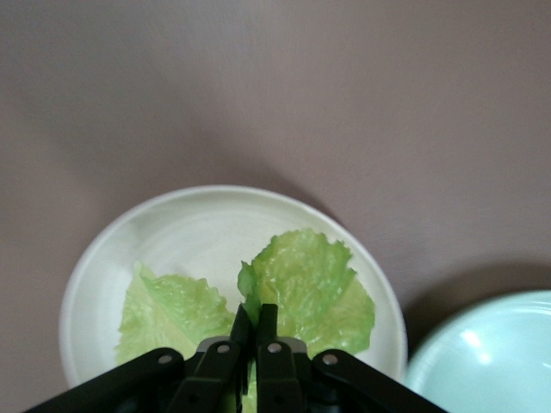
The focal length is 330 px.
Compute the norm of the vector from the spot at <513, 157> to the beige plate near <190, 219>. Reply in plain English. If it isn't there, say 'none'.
Close to 20.5 centimeters.
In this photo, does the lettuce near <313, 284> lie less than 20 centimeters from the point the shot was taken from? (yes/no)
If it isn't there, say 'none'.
Yes
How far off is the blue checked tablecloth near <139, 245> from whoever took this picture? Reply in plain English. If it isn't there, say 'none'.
none
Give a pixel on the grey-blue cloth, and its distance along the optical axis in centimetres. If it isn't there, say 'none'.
none
